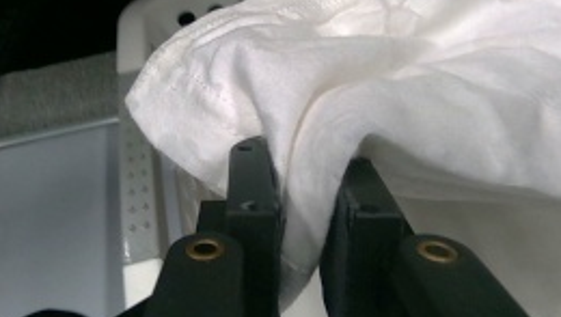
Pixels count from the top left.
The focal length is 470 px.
<question>Give an estimate of the distance between pixel x=87, y=98 and pixel x=102, y=132. Use millimetres. Digits only.</question>
<answer>931</answer>
<question>What distance is pixel x=87, y=98 from the camera at in millimetres? Digits only.</question>
<answer>1095</answer>
<question>Between pixel x=137, y=242 and pixel x=102, y=132, what's closest to the camera?</question>
<answer>pixel x=137, y=242</answer>
